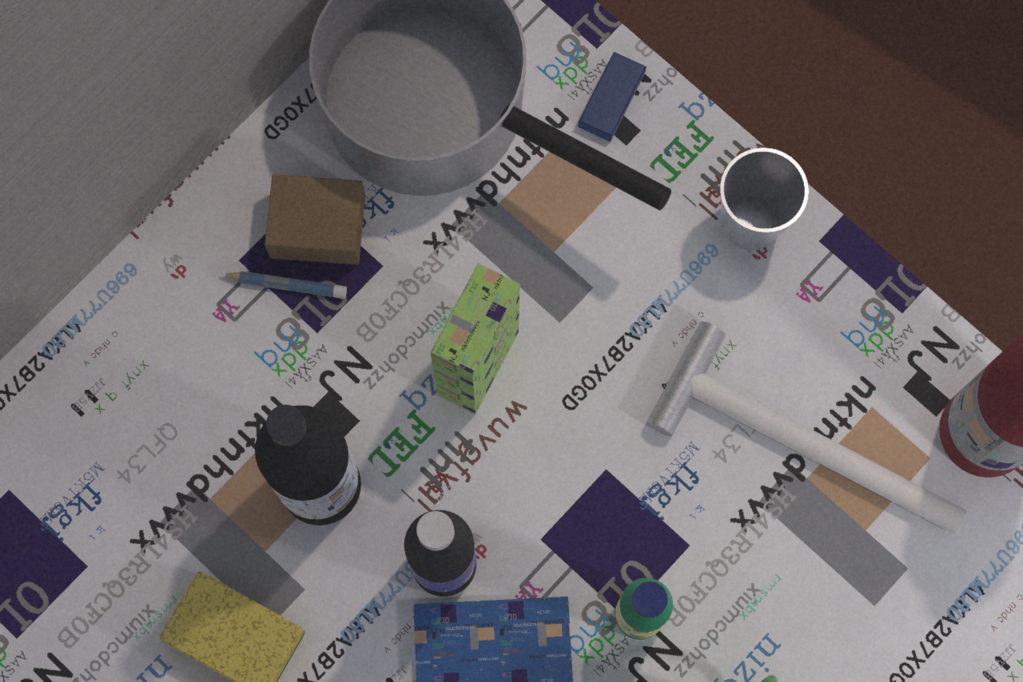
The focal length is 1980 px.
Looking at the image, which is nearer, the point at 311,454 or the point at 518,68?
the point at 311,454

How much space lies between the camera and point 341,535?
1832 mm

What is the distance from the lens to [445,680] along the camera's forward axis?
1.792 meters

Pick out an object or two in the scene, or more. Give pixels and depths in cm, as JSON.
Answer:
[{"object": "hammer", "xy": [786, 430], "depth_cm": 183.0}]

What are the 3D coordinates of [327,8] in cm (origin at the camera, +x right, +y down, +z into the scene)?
(-17.0, -30.8, 183.0)

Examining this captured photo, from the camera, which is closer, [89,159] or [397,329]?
[89,159]

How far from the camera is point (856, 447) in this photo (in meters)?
1.853

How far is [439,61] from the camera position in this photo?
6.353 ft

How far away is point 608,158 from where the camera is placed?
1.779 metres

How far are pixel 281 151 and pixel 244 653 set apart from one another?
487 mm

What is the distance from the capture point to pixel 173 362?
1870 mm

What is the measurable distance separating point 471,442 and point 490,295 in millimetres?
205

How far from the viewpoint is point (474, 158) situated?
6.036ft

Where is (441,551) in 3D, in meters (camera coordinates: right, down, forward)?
(-0.057, 0.173, 1.626)

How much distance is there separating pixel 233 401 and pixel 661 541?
0.421 meters

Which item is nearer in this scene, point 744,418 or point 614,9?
point 744,418

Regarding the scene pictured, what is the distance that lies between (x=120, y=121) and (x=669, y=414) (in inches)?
22.13

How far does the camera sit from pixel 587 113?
1.909 metres
